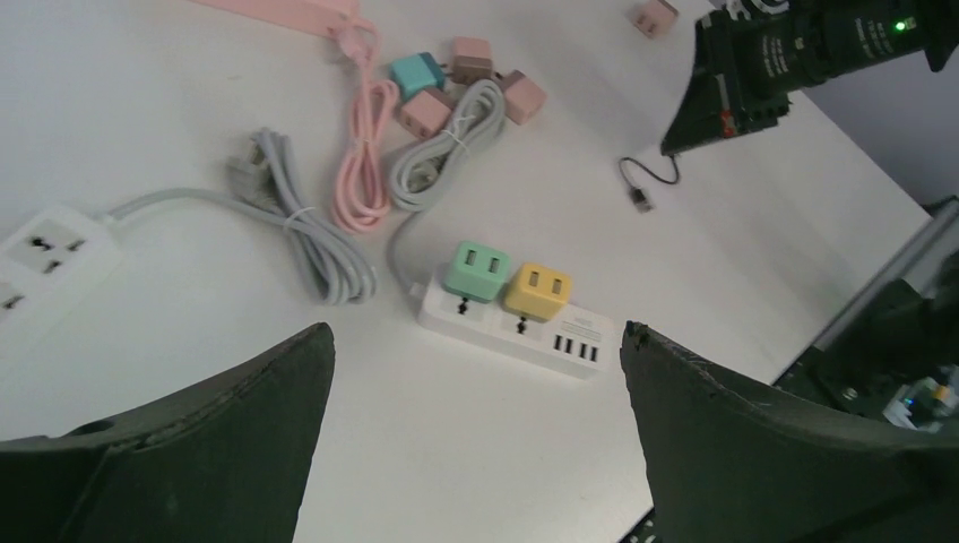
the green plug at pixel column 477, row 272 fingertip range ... 19.8 cm
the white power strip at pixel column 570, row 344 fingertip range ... 25.4 cm
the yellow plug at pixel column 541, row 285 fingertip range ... 20.9 cm
